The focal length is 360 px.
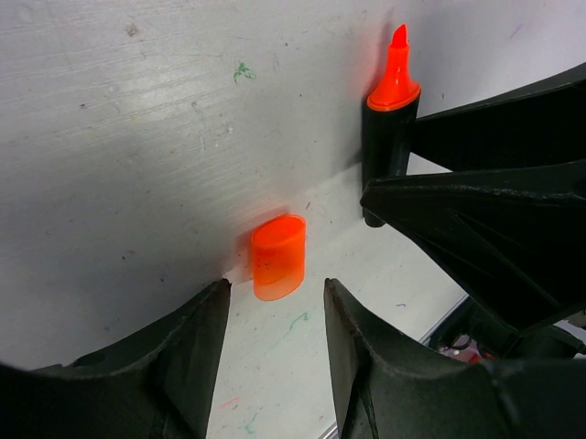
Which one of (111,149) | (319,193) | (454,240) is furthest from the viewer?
(319,193)

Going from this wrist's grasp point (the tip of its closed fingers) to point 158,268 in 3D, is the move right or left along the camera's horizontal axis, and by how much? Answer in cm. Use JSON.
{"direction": "left", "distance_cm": 4.0}

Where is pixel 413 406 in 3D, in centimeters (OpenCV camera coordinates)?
(1.6, 2.6, 5.0)

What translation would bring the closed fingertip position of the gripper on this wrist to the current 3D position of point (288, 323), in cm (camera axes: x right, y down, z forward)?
(0.3, 3.3, 5.6)

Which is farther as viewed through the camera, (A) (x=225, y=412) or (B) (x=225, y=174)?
(A) (x=225, y=412)

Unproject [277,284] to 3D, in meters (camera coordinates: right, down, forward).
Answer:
(-0.009, 0.027, 0.152)

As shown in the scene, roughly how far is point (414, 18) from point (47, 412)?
0.17 meters

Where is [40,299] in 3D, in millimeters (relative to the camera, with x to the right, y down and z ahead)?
(-74, 22, 101)

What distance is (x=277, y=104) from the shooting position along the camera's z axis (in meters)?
0.12

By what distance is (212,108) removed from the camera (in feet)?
0.35

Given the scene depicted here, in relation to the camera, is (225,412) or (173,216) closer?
(173,216)

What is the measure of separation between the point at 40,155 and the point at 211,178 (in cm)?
4.8

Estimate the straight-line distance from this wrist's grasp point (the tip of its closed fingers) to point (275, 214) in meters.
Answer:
0.03

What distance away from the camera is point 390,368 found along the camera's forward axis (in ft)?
0.21

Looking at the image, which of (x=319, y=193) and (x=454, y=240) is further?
(x=319, y=193)

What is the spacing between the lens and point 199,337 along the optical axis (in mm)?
100

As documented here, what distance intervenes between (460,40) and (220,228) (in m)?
0.15

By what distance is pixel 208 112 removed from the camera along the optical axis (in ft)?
0.35

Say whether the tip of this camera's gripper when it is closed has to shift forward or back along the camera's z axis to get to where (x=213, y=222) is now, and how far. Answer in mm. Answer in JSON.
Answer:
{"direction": "back", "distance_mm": 18}

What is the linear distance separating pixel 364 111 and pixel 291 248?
2.58 inches

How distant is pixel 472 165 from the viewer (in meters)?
0.16

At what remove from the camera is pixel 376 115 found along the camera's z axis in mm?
146

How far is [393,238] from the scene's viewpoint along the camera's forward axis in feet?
0.79

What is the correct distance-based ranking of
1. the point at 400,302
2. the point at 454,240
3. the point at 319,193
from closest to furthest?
the point at 454,240
the point at 319,193
the point at 400,302

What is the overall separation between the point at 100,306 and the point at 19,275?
27mm

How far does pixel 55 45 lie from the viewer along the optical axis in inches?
2.97

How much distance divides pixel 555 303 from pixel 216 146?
0.419 ft
